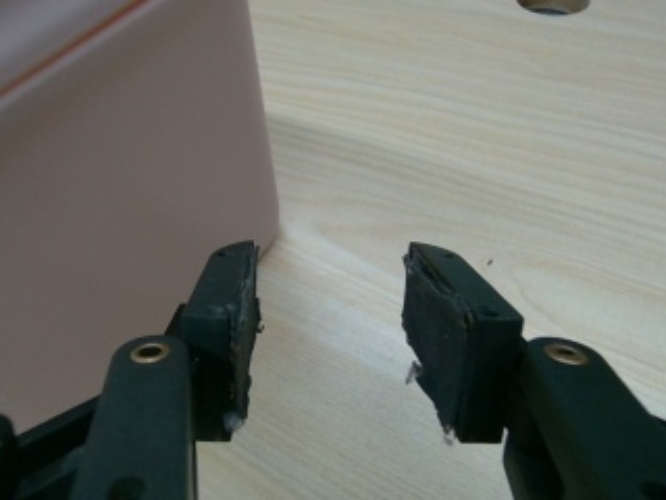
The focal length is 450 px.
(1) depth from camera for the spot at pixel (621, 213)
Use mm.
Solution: approximately 224 mm
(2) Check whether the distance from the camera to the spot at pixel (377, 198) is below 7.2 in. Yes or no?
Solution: no
